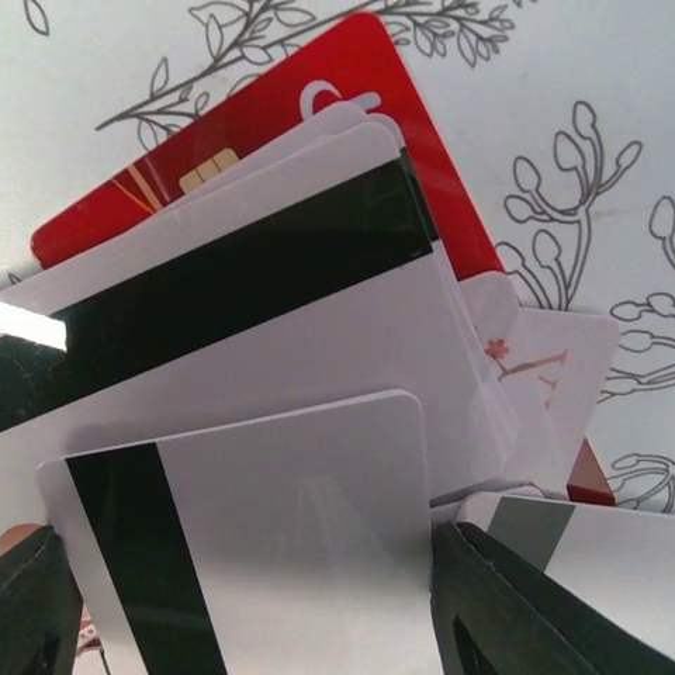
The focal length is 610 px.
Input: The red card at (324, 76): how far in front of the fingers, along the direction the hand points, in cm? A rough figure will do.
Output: Around 1 cm forward.
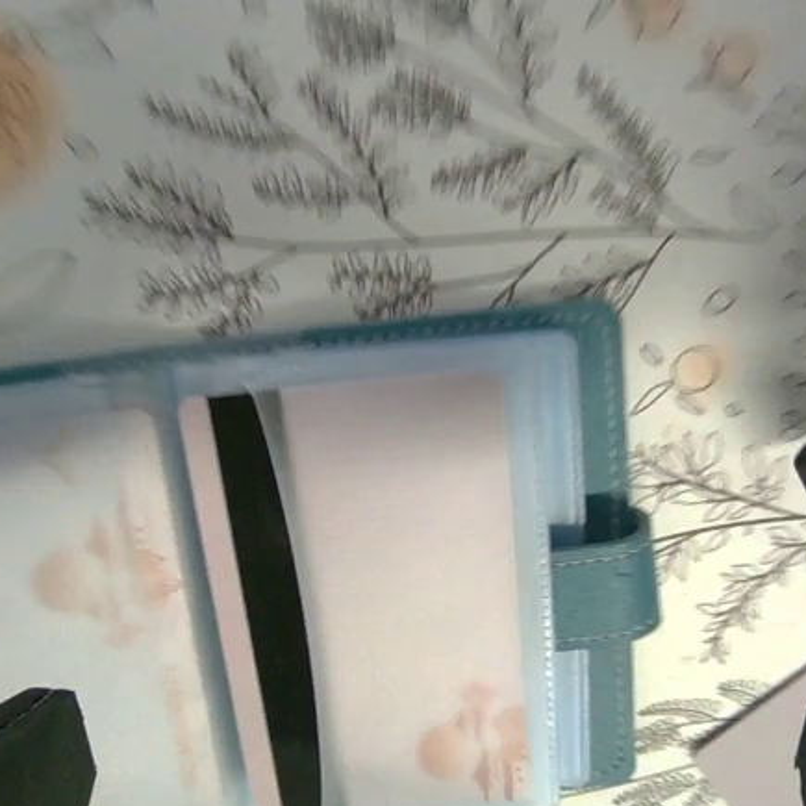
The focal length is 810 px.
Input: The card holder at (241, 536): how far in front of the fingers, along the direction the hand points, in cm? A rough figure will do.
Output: Around 5 cm forward.
